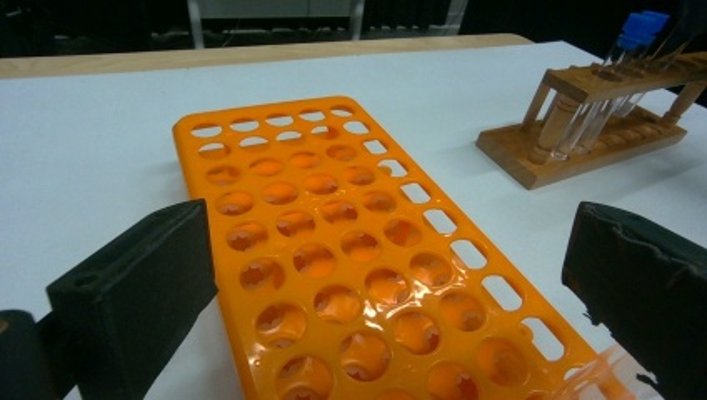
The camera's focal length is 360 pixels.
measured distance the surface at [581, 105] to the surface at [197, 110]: 0.306 metres
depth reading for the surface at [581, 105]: 0.262 metres
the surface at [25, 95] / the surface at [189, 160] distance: 0.222 metres
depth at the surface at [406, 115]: 0.355 metres
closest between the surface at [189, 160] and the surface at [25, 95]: The surface at [189, 160]
